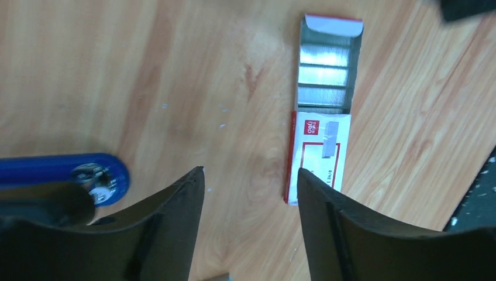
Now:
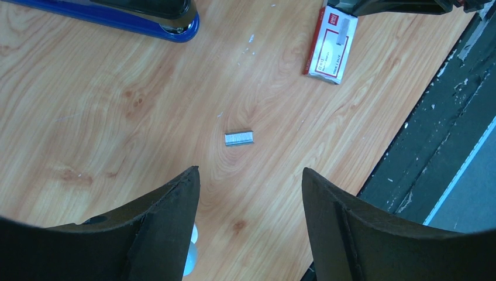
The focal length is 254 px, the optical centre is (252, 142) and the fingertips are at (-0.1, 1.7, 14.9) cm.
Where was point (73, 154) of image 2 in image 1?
out of view
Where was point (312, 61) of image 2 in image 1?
[291, 185]
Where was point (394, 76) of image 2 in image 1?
[426, 163]
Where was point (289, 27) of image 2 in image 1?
[252, 144]
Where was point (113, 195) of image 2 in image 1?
out of view
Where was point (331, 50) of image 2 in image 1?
[317, 166]
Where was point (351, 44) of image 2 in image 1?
[346, 148]
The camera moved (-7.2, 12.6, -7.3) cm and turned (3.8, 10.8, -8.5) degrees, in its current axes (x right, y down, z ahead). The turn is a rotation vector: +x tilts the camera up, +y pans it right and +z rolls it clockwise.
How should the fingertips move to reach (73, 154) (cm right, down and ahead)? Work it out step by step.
Match in image 1: out of view, so can't triangulate
Depth by eye ≈ 22.6 cm
Right of the camera ≈ -16.1 cm
Down from the camera ≈ 1.0 cm
From the fingertips = (right, down, depth) - fingertips = (-16.1, 1.0, 22.6) - (-0.1, 1.7, 14.9) = (-16.0, -0.7, 7.7) cm
Between the fingers? no
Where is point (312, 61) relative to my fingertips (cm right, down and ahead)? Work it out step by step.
Match in image 1: (291, 185)
Lens distortion: small
Corrected for the turn = (291, 185) rotated by (-3.8, -10.8, 8.5) degrees = (235, 204)
Parallax in y = 204 - 61 = 143 px
Pixels from centre = 204 - 142 = 62 px
Depth = (focal length × move down - pixels from centre × move ahead) / parallax = (254 × 12.6 - 62 × (-7.3)) / 143 = (3200.4 - (-452.6)) / 143 = 3653 / 143 = 25.5 cm
Right of the camera = (x - centre x) × depth / focal length = (312 - 252) × 25.5 / 254 = 6.0 cm
Down from the camera = (y - centre y) × depth / focal length = (61 - 142) × 25.5 / 254 = -8.1 cm
From the fingertips = (right, down, depth) - fingertips = (6.0, -8.1, 25.5) - (-0.1, 1.7, 14.9) = (6.1, -9.8, 10.6) cm
Between the fingers? no
